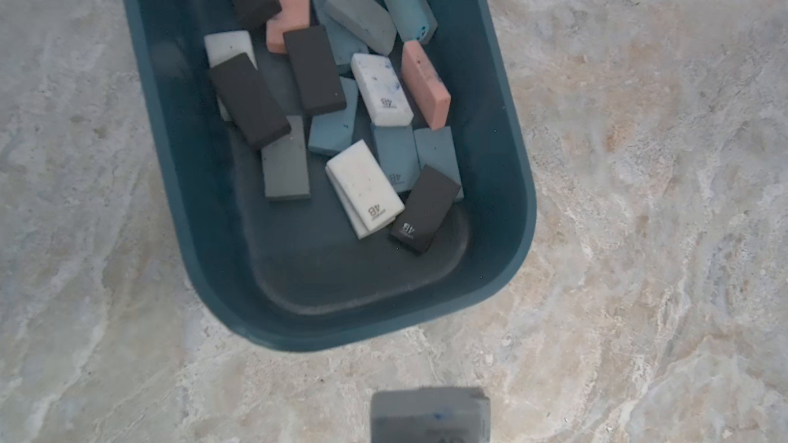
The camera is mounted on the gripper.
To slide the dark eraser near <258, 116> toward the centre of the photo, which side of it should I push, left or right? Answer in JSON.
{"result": "left"}
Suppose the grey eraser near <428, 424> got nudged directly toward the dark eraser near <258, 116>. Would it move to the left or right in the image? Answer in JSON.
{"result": "left"}
